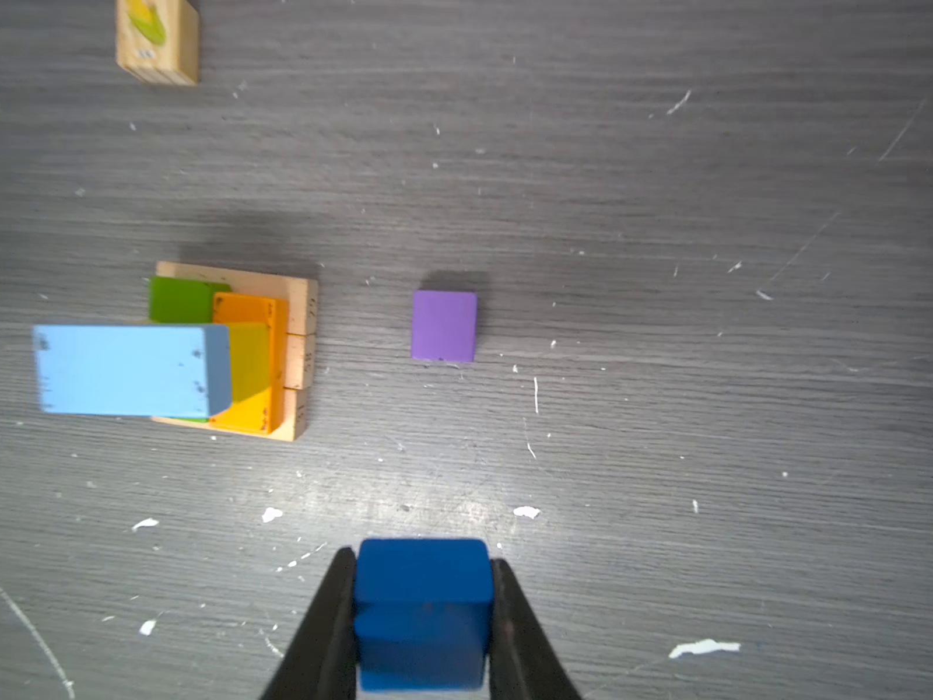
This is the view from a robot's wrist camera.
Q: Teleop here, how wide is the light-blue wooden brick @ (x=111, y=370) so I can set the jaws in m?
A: 0.028
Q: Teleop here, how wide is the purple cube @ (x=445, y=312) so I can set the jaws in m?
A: 0.029
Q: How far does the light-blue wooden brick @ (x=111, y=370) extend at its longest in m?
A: 0.064
